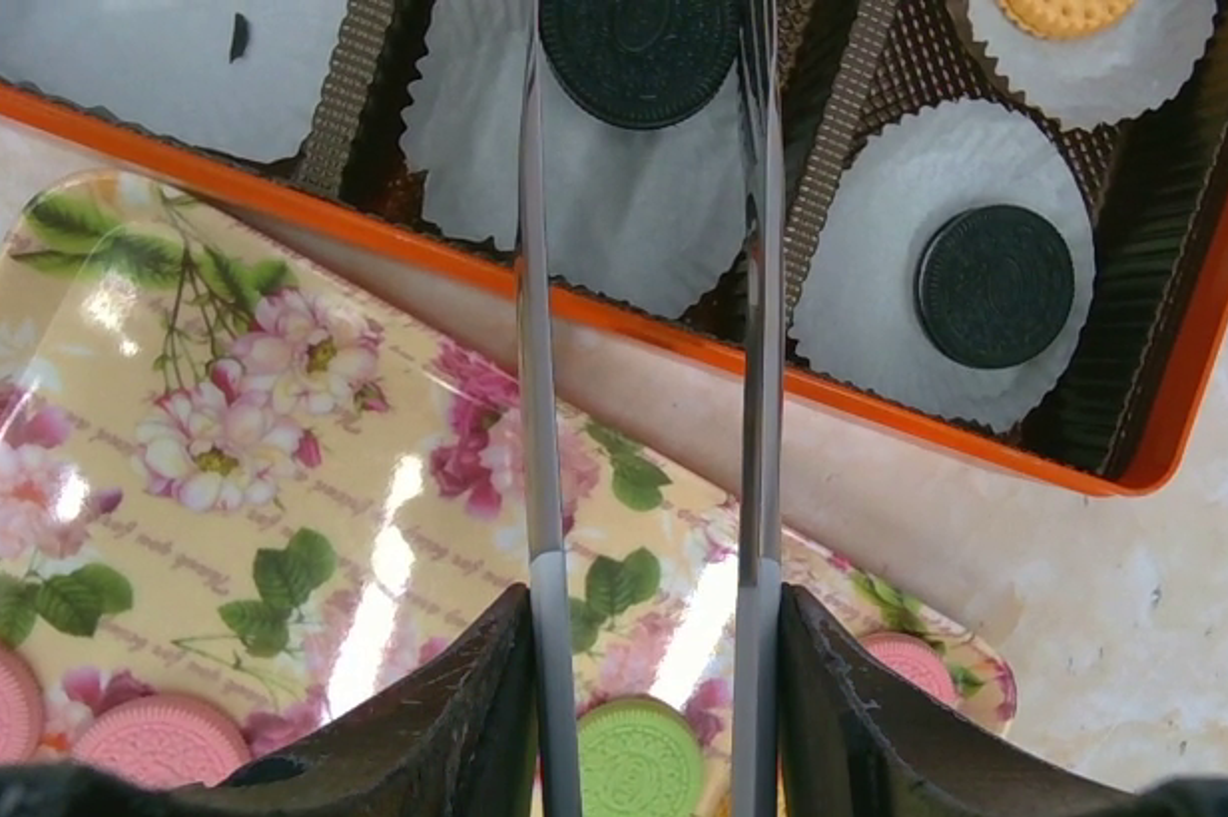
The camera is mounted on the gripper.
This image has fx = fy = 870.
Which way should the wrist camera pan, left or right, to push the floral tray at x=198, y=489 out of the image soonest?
right
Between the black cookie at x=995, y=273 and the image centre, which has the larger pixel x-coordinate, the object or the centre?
the object
